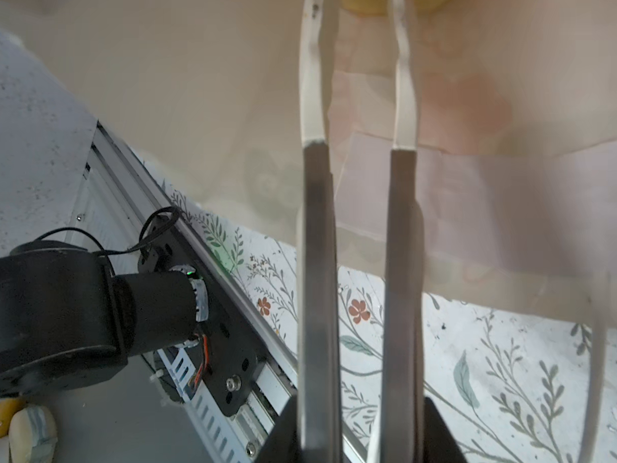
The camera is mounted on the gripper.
- Please report the distance between the lens and the surface at <585, 460>. Give it in cm. Answer in a sentence.
- The camera is separated from the surface at <585, 460> by 14.3 centimeters.
- Report the depth value at the surface at <110, 168>. Give it in cm. Answer in a sentence.
- The surface at <110, 168> lies at roughly 48.3 centimeters from the camera.
- By how much does the camera's distance to the surface at <260, 355> exceed its distance to the surface at <2, 341>, in cm? Answer in a sentence.
- From the camera, the surface at <260, 355> is more distant than the surface at <2, 341> by 5.7 centimeters.
- Range to the surface at <496, 352>, in cm? Answer in a sentence.
- From where the picture was taken, the surface at <496, 352> is about 17.0 centimeters away.
- What is the direct line distance between the surface at <2, 341> and the surface at <91, 201>, in cm? Answer in a sentence.
- The actual distance between the surface at <2, 341> and the surface at <91, 201> is close to 32.9 centimeters.
